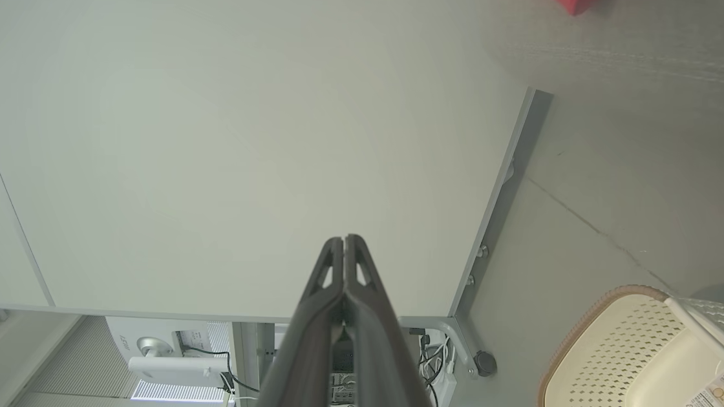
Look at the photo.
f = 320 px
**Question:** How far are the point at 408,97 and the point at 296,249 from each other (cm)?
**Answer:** 46.8

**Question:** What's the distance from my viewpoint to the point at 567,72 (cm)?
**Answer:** 27.0

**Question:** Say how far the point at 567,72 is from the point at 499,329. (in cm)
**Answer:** 78.9

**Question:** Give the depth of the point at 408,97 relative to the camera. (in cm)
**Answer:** 70.6

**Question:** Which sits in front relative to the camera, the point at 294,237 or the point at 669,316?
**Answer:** point at 669,316

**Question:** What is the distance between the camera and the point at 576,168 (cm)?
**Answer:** 67.6

